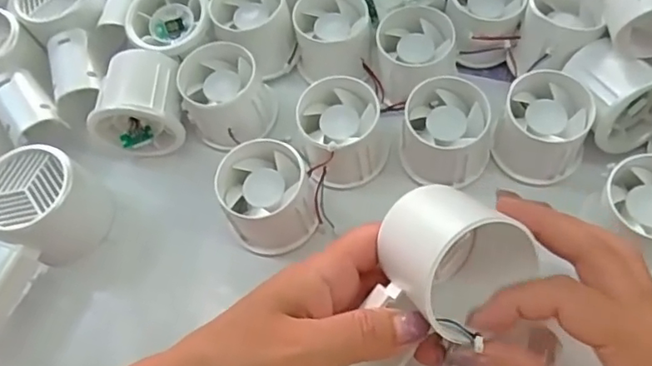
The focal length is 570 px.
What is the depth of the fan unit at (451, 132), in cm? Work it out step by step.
Endpoints: (447, 75), (447, 185)
Real size ≈ 6.9 cm
Size in pixels = 185 - 75 = 110 px
Depth = focal length * real size / size in pixels = 570 * 6.9 / 110 = 35.8 cm
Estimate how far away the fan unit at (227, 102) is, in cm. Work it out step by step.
Endpoints: (198, 47), (251, 140)
Real size ≈ 7.1 cm
Size in pixels = sqrt((251 - 198)^2 + (140 - 47)^2) = 107 px
Depth = focal length * real size / size in pixels = 570 * 7.1 / 107 = 37.8 cm
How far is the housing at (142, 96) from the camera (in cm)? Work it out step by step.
Endpoints: (135, 48), (135, 156)
Real size ≈ 7.1 cm
Size in pixels = 156 - 48 = 108 px
Depth = focal length * real size / size in pixels = 570 * 7.1 / 108 = 37.5 cm
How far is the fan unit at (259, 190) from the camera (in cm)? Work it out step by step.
Endpoints: (265, 138), (265, 256)
Real size ≈ 7.0 cm
Size in pixels = 256 - 138 = 118 px
Depth = focal length * real size / size in pixels = 570 * 7.0 / 118 = 33.8 cm
